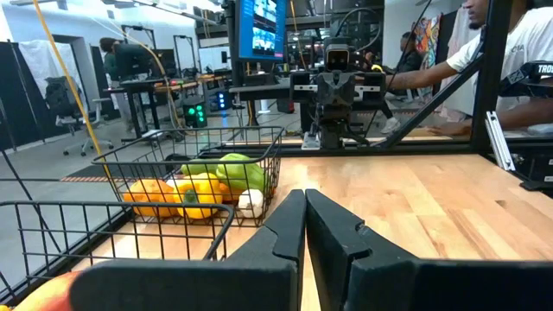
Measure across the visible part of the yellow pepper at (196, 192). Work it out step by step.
Real span: about 7.3 cm
Edges: (192, 175), (203, 218)
Span in pixels = sqrt((203 - 192)^2 + (218 - 175)^2) = 44 px
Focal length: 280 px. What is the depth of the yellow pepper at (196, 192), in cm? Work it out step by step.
Distance = focal length * real span / span in pixels = 280 * 7.3 / 44 = 46.5 cm
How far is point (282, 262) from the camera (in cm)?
5.7
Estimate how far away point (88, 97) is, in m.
5.060
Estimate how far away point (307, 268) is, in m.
0.350
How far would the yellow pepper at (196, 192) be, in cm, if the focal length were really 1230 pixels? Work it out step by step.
Distance = focal length * real span / span in pixels = 1230 * 7.3 / 44 = 204.1 cm
